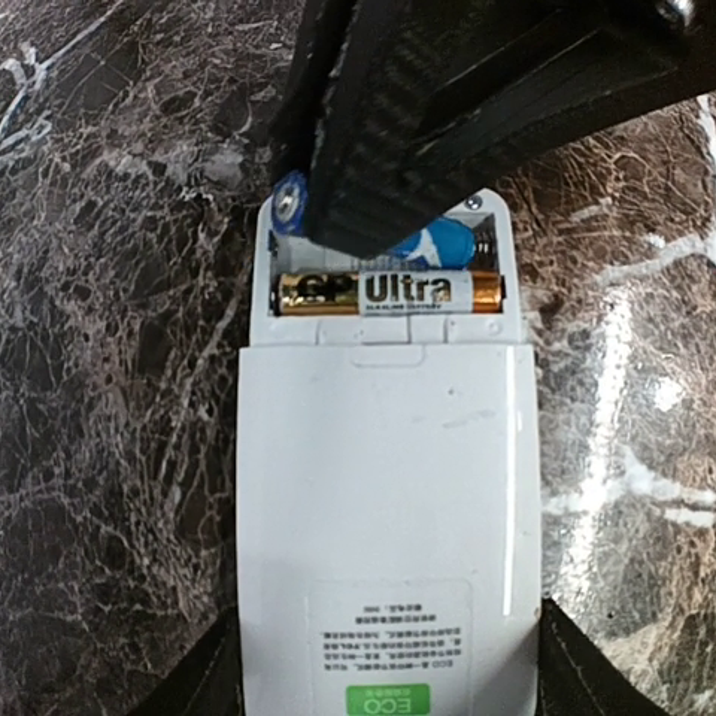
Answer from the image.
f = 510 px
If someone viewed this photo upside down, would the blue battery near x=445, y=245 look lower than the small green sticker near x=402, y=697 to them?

yes

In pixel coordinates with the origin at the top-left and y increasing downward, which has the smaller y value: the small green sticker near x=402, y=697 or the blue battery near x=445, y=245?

the blue battery

